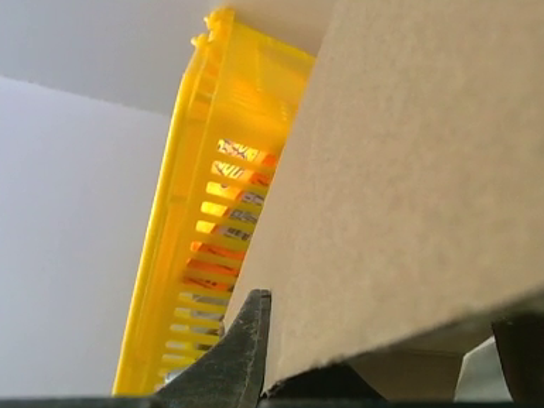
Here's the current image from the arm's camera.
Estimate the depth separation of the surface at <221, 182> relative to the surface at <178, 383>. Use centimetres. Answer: 30.6 cm.
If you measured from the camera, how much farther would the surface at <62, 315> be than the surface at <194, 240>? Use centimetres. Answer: 36.8 cm.
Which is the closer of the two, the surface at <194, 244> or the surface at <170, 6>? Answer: The surface at <194, 244>.
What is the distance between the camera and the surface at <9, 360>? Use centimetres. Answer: 73.4 cm.
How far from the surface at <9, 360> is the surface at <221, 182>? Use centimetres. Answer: 51.1 cm.
